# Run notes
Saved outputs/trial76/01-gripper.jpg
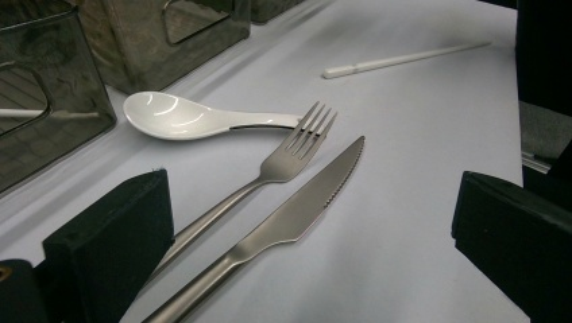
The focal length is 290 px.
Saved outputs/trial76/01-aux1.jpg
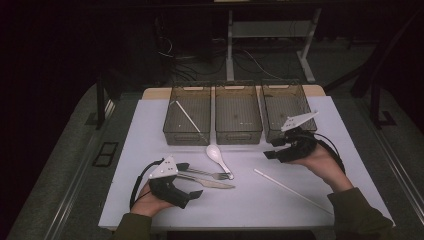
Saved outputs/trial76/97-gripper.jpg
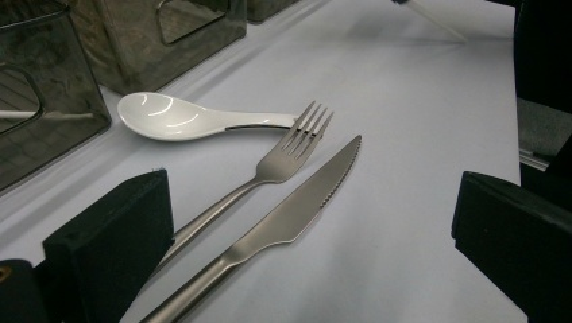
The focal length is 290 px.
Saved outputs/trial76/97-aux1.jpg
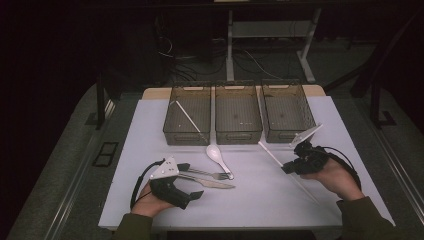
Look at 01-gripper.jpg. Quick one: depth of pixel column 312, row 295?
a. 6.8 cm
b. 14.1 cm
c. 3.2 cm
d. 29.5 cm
b

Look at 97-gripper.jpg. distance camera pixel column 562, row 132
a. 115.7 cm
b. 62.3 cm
a

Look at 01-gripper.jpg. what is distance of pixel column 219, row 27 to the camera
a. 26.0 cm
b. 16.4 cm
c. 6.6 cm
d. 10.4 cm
a

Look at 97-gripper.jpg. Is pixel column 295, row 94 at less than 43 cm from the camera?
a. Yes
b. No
a

